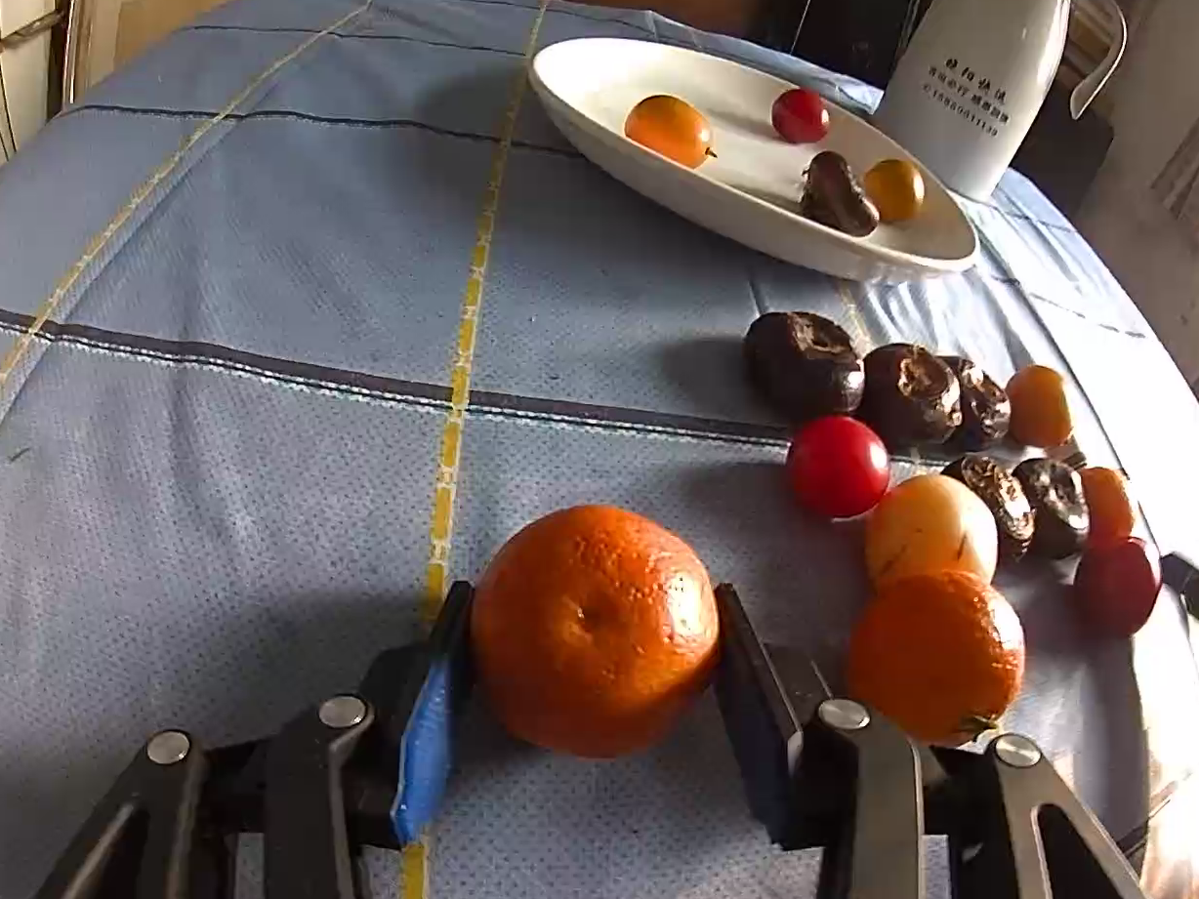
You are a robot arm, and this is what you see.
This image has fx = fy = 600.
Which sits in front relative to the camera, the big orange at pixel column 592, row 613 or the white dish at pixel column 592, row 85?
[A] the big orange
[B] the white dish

A

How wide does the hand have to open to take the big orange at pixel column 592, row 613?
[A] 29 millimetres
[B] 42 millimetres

B

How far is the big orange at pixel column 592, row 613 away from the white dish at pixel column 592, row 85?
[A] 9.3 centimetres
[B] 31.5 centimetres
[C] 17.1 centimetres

B

